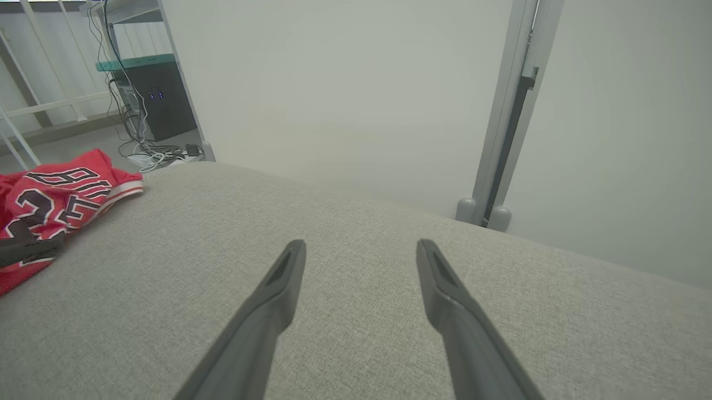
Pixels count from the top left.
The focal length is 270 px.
The grey post at 501,138 sits 53.7 cm from the camera.
The garment at 55,194 sits 28.9 cm from the camera.
The spot at 127,15 sits 135.2 cm from the camera.
